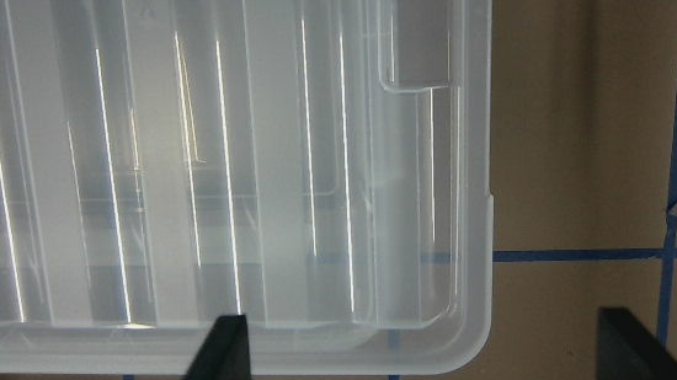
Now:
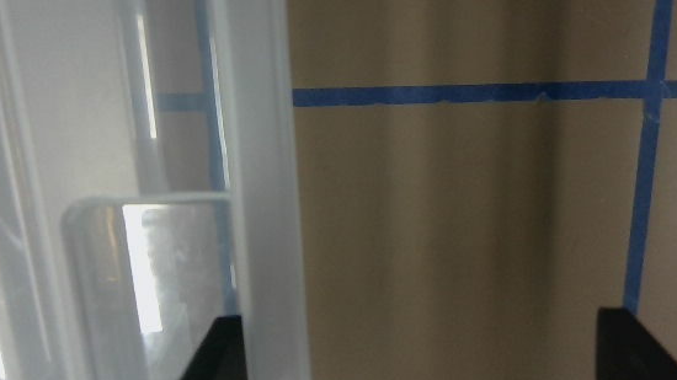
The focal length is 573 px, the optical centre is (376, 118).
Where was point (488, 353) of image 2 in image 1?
[576, 170]
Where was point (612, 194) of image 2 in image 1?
[666, 47]
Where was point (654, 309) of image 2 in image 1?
out of view
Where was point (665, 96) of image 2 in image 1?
out of view
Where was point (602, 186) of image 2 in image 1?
[659, 40]
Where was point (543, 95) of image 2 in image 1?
out of view
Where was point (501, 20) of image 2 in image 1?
out of view
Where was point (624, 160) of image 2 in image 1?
[674, 21]
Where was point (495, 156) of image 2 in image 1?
[583, 18]
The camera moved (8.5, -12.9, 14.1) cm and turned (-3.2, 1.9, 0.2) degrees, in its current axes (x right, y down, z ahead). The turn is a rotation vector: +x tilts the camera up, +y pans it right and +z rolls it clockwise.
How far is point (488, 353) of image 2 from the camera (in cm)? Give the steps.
Same point in image 1: (576, 170)
Lens distortion: small
With the camera's turn undone = (576, 170) rotated by (3.2, -1.9, -0.2) degrees = (554, 137)
Shift in y = 137 − 353 = -216 px
Pixels from centre = 137 − 118 = 19 px
Depth = (focal length × move down − pixels from centre × move ahead) ÷ shift = (573 × (-12.9) − 19 × 14.1) ÷ (-216) = (-7391.7 − 267.9) ÷ (-216) = -7659.6 ÷ (-216) = 35.5 cm
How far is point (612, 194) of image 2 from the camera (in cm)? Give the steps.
Same point in image 1: (666, 47)
Lens distortion: small
With the camera's turn undone = (666, 47) rotated by (3.2, -1.9, -0.2) degrees = (645, 15)
Shift in y = 15 − 194 = -179 px
Pixels from centre = 15 − 118 = -103 px
Depth = (focal length × move down − pixels from centre × move ahead) ÷ shift = (573 × (-12.9) − (-103) × 14.1) ÷ (-179) = (-7391.7 − (-1452.3)) ÷ (-179) = -5939.4 ÷ (-179) = 33.2 cm
